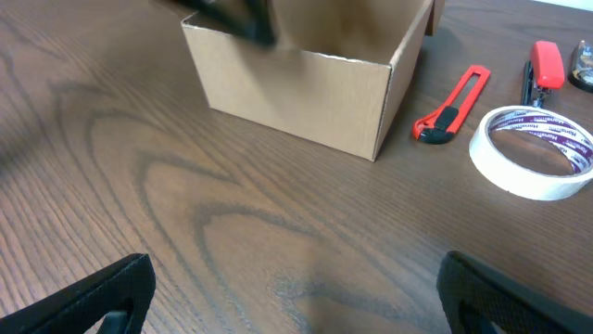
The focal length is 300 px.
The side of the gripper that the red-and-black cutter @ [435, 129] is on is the right.
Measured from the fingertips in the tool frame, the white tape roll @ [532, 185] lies 18.6 centimeters right, 3.9 centimeters down and 13.5 centimeters forward.
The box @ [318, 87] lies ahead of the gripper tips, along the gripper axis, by 17.4 centimeters.
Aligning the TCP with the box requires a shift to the right.
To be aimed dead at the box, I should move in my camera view up.
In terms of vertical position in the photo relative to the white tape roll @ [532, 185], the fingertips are further down.
